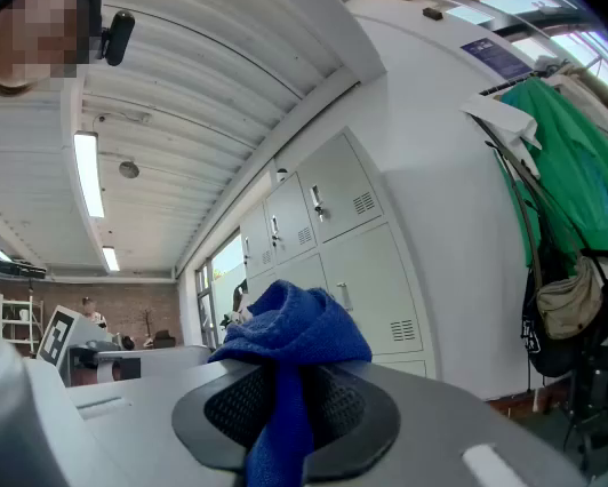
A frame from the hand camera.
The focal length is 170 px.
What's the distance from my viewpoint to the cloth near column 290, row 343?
roughly 0.059 m
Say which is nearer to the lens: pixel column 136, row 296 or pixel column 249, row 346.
pixel column 249, row 346
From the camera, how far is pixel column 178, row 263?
roughly 3.838 m
